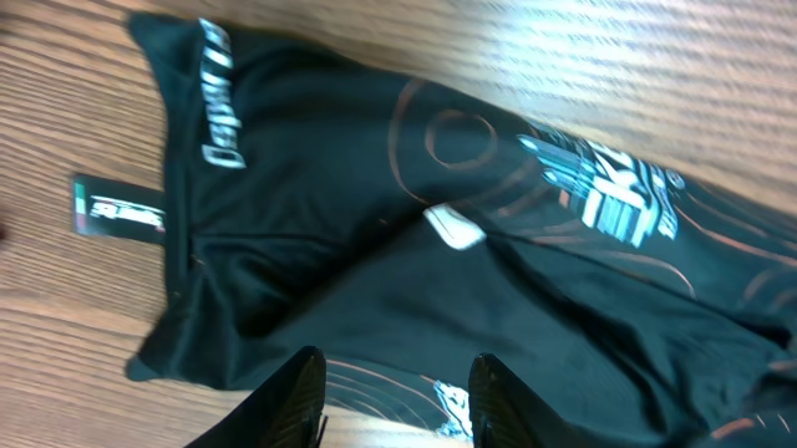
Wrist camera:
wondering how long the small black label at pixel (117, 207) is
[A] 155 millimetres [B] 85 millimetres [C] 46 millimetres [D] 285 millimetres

[C]

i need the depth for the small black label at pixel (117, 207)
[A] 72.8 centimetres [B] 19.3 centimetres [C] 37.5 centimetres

[B]

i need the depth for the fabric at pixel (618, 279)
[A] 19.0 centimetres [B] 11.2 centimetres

[A]

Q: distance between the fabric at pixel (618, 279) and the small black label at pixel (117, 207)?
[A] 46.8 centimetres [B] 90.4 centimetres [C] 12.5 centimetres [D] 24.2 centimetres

[D]

